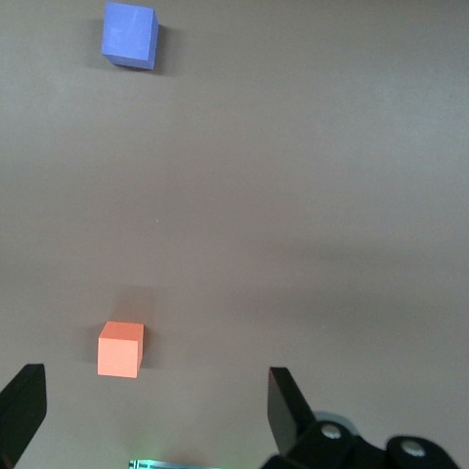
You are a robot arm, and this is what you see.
### 0.09 metres of clearance, enough for the orange block @ [120, 341]? (yes/no)
Yes.

### What's the depth to the blue block @ [131, 24] in m? Just the number.
0.461

